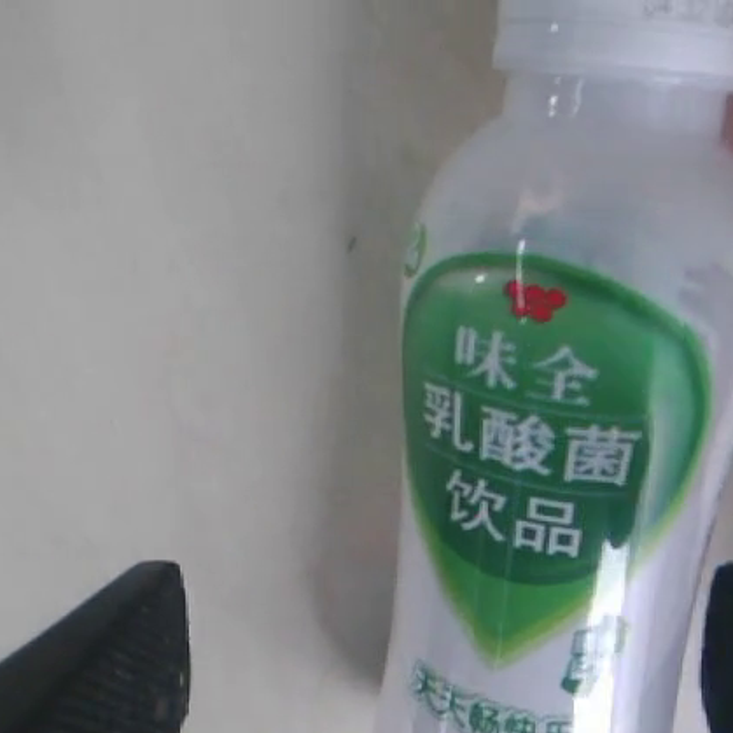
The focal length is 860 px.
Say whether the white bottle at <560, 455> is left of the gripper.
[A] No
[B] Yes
A

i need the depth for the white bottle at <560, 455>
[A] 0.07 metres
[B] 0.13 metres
B

